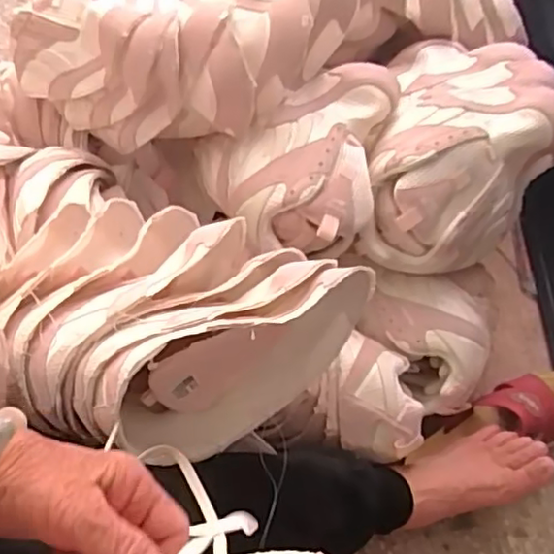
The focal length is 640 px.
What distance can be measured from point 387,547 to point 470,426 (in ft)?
0.555

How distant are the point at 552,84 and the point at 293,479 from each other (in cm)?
46.8

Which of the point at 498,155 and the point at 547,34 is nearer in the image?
the point at 498,155

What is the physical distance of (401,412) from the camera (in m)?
0.654

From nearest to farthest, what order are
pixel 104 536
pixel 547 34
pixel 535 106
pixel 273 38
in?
pixel 104 536 → pixel 273 38 → pixel 535 106 → pixel 547 34

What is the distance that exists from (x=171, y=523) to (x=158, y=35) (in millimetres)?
479

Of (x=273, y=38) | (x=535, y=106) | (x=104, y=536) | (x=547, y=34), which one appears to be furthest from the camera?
(x=547, y=34)

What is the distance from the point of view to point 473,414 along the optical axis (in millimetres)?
765

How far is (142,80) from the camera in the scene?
0.637 metres

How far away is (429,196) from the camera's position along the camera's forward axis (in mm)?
660

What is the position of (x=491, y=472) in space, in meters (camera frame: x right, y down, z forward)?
(0.216, 0.203, 0.666)

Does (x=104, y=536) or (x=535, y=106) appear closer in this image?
(x=104, y=536)

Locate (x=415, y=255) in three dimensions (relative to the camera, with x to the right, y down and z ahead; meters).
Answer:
(0.138, -0.017, 0.693)

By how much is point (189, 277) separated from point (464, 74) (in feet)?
1.304

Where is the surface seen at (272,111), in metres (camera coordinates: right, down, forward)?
(-0.009, -0.164, 0.691)

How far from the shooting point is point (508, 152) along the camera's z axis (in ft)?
2.265

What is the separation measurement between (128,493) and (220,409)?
258mm

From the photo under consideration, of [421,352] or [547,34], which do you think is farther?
[547,34]

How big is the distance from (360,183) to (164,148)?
30.8cm

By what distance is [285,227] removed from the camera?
662mm

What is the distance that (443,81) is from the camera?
0.747 meters

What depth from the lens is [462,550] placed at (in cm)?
71.6

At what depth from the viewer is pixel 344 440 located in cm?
65.6
